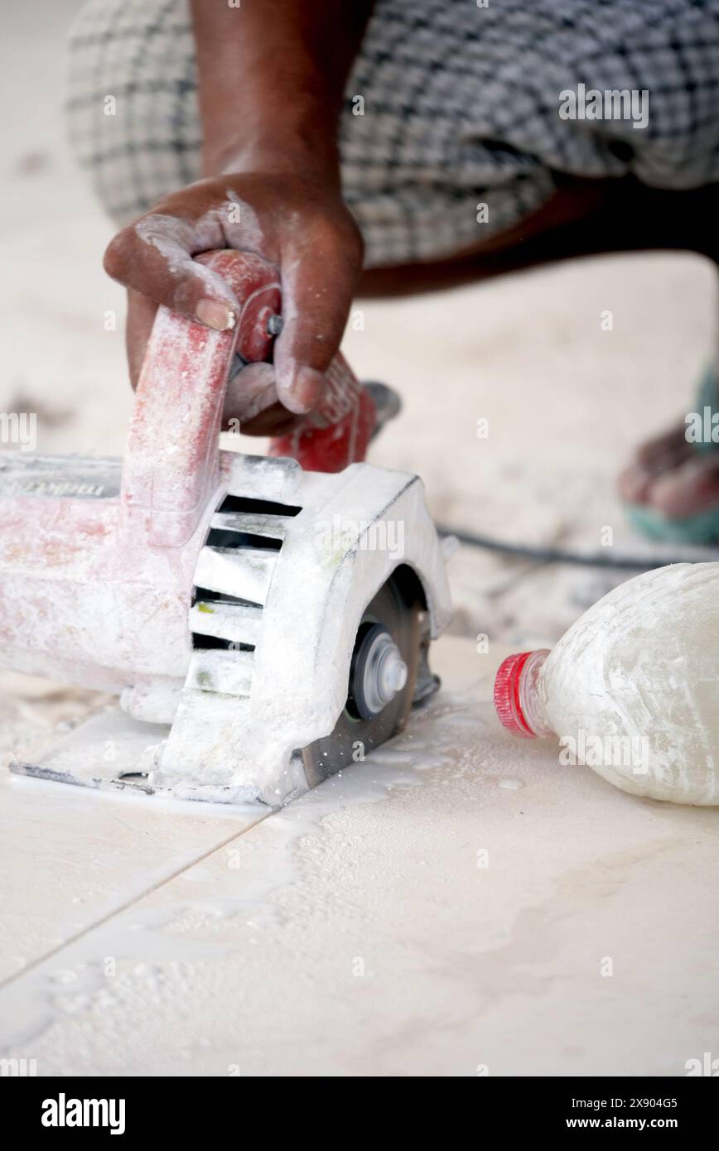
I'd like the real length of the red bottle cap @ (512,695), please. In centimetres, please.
3.0cm.
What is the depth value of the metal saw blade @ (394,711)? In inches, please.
27.9in.
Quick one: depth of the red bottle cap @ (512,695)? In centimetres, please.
67.4cm.
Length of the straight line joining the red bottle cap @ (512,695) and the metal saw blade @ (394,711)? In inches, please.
2.2in.
